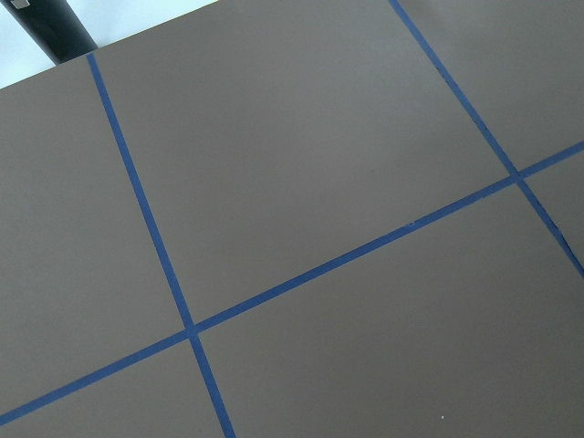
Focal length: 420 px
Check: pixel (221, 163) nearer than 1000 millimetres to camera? yep
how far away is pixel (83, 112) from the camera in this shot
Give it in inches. 21.2 inches
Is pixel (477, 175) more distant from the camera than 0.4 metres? yep
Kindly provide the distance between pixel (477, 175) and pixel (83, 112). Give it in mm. 487 millimetres
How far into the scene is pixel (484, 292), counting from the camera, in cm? 44.3 centimetres
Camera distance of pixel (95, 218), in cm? 49.2 centimetres
